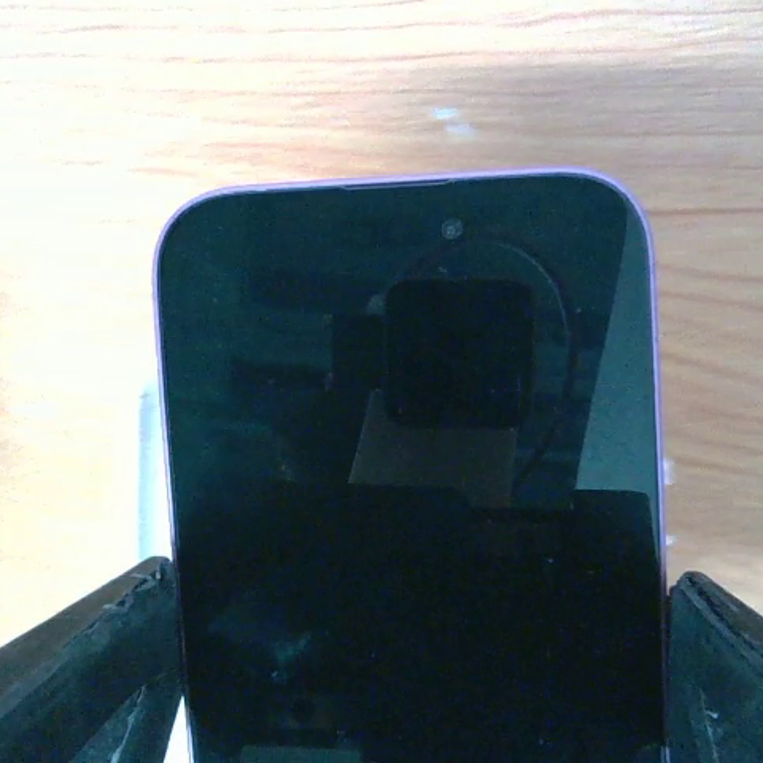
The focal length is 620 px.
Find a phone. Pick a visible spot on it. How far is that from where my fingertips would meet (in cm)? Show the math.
Where the fingertips would meet: at (427, 590), depth ≈ 9.6 cm
Phone: at (409, 366), depth ≈ 8.8 cm
Ahead = object depth − fingertip depth = 8.8 − 9.6 = -0.8 cm
Right of the fingertips ≈ -0.3 cm
Down from the fingertips ≈ -3.4 cm
Total distance = √(ahead² + right² + down²) = √((-0.8)² + (-0.3)² + (-3.4)²) = 3.5 cm
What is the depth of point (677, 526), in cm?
13.9
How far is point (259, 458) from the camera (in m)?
0.090
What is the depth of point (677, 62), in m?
0.139
